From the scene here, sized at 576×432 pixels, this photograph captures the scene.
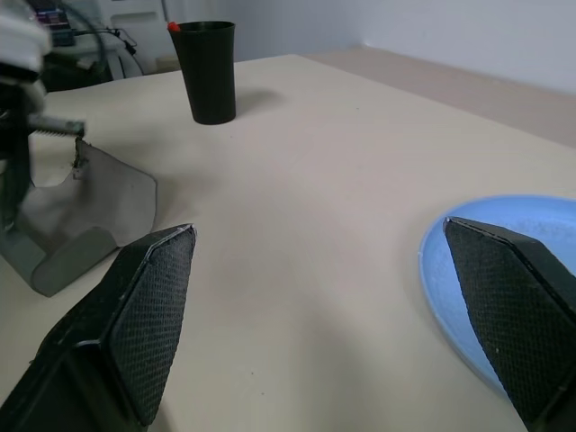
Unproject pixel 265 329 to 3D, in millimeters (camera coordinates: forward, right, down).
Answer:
(210, -11, 68)

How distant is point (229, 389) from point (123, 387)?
0.441 feet

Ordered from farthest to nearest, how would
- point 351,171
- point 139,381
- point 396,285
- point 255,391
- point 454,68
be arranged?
1. point 454,68
2. point 351,171
3. point 396,285
4. point 255,391
5. point 139,381

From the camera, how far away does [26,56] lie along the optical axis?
19.8cm

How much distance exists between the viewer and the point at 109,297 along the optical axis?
0.063 metres

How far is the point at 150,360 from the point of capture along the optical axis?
2.72 inches

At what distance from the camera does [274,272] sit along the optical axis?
24.9 cm

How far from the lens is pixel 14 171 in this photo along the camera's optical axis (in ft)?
0.745

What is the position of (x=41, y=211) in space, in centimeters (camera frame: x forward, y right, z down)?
(29.7, -20.4, -0.3)

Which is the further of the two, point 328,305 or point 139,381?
point 328,305

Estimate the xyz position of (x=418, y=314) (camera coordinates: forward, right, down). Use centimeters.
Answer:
(21.1, 8.1, 5.9)

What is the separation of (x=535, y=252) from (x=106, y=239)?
263 millimetres

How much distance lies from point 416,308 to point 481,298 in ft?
0.467

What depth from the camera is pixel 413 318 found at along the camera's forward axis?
21.0 centimetres

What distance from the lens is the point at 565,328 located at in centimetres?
5.9

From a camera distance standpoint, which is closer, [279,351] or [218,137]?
[279,351]

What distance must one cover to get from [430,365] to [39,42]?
28.5cm

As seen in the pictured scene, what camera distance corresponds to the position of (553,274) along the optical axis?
66 mm

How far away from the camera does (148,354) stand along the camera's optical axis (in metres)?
0.068

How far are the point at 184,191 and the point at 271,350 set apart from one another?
19.1cm

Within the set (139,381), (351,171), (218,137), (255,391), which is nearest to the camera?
(139,381)

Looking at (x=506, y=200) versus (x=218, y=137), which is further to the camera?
(x=218, y=137)
